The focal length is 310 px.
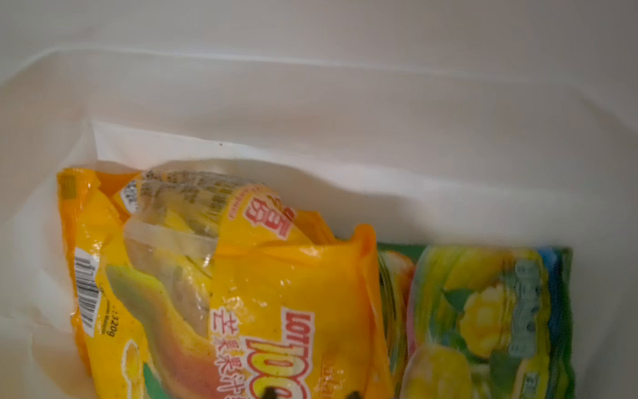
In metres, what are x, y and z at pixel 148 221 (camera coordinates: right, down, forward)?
(-0.080, 0.010, 0.146)

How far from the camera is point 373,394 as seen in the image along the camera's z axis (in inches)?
4.76

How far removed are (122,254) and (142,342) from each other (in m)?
0.05

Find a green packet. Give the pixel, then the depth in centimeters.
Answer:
(481,349), 12.5 centimeters

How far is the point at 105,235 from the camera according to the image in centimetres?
15.9

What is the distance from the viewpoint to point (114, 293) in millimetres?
160

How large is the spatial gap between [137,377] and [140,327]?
0.03 metres

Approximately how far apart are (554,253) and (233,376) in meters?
0.15

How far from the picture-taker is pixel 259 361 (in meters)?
0.13

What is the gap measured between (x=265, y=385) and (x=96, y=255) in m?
0.11

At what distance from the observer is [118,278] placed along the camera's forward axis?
0.16m

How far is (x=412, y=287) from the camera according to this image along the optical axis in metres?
0.14

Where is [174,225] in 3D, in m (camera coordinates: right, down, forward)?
(-0.066, 0.012, 0.141)

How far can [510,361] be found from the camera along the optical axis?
123 millimetres

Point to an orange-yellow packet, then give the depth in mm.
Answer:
(229, 314), 130 mm

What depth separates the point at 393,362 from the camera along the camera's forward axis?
13.0 cm
